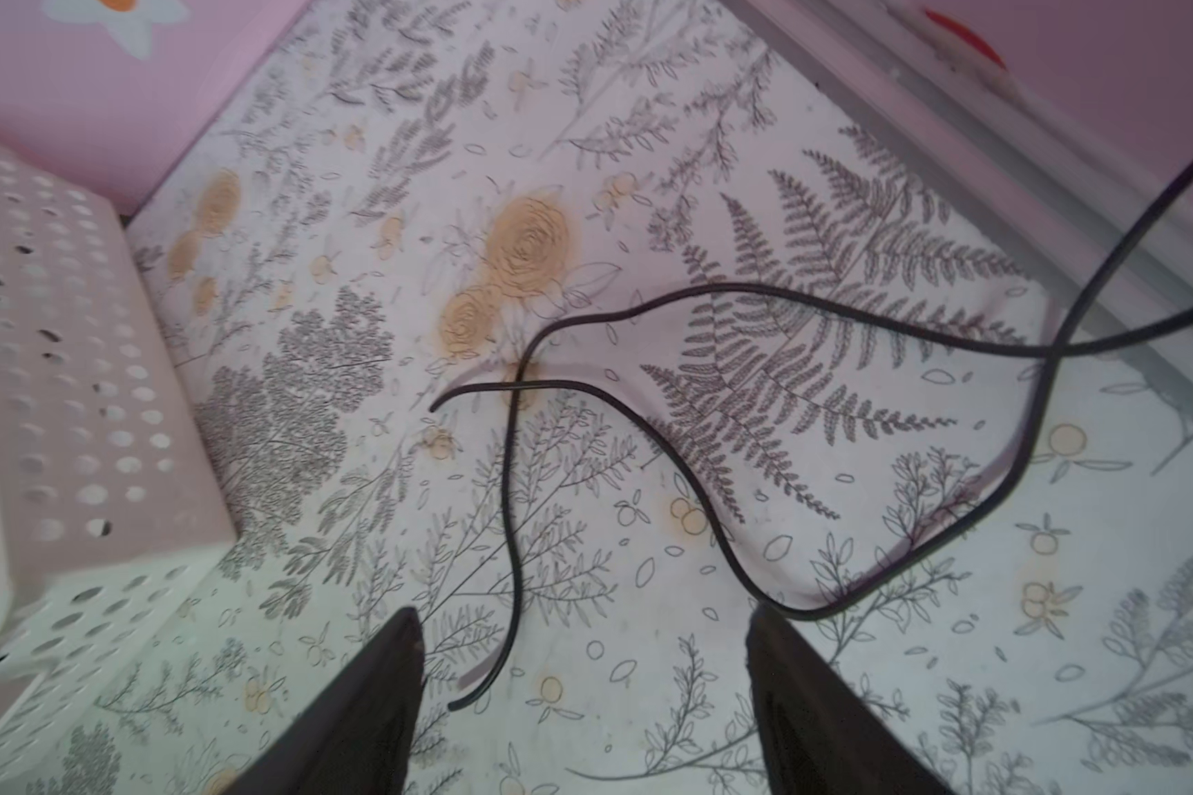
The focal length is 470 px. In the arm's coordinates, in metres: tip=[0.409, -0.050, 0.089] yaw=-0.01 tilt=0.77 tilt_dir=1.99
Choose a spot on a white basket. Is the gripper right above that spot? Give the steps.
White basket: at (80, 523)
Going straight down, the gripper lands at: (660, 570)
Gap right in the image ≈ -0.210 m
Gap up in the image ≈ 0.013 m
Image right, in the arm's axes = (cos(yaw), sin(yaw)) = (cos(-0.01), sin(-0.01)) = (1.000, -0.010)
Image up, in the arm's axes = (-sin(yaw), cos(yaw)) = (0.010, 1.000)
Move = gap right · image right + gap up · image up = -0.210 · (1.000, -0.010) + 0.013 · (0.010, 1.000) = (-0.210, 0.015) m
Goal = tip + move = (0.409, -0.050) + (-0.210, 0.015) = (0.199, -0.035) m
Length of the move = √((-0.210)² + 0.015²) = 0.211 m
Lined up (within 0.02 m)? 0.211 ≥ 0.02, so no
